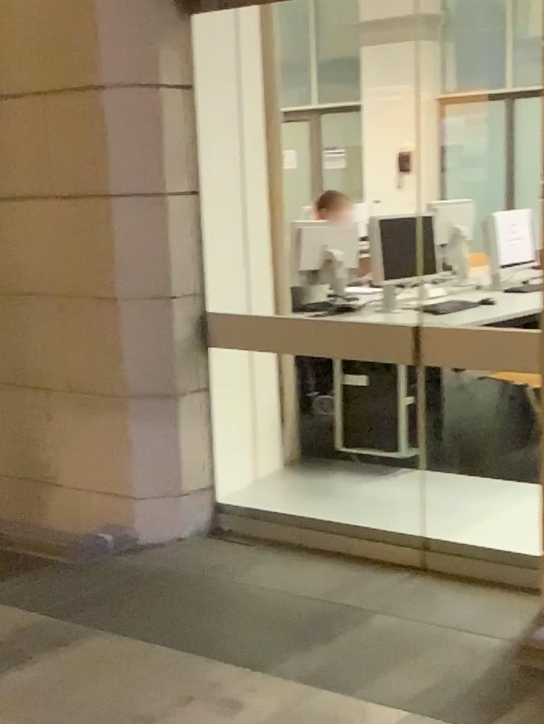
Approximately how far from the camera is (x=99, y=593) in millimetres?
4352

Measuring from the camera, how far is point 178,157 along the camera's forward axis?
4813 mm

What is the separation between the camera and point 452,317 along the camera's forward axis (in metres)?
4.30

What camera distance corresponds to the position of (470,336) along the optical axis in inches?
168

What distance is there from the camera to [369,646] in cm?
374

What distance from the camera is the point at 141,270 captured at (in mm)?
4847

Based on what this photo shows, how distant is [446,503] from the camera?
15.7ft

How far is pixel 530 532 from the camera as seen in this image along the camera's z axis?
4443 millimetres
